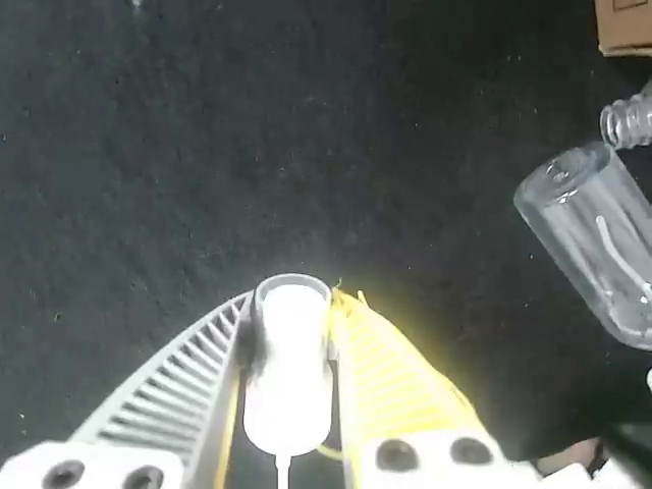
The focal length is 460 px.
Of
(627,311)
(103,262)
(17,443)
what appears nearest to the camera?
(627,311)

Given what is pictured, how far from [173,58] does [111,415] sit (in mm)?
177

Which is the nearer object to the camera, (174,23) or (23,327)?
(174,23)

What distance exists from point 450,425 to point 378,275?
0.156 meters

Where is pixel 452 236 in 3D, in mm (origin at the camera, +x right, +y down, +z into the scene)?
(68, 0, 228)

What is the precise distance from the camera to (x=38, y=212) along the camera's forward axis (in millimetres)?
247

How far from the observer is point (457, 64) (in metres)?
0.203

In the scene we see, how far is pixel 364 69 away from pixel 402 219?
0.072 m

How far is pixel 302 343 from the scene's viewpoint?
11.8cm

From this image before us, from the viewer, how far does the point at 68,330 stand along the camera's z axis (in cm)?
27.0

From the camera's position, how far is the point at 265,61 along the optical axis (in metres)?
0.210

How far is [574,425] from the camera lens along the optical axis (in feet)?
0.839

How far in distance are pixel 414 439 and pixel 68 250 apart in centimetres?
23.3

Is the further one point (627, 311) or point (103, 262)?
point (103, 262)

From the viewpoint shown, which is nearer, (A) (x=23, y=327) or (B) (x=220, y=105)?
(B) (x=220, y=105)

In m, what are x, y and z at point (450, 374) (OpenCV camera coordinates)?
(0.074, 0.074, 0.253)

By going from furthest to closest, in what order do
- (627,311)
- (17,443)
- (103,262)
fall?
(17,443), (103,262), (627,311)

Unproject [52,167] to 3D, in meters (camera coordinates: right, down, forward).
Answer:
(-0.134, -0.036, 0.238)

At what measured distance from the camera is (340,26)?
0.665ft

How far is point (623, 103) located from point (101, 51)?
225 millimetres

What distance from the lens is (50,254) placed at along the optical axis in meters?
0.255

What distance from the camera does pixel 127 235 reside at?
0.807ft
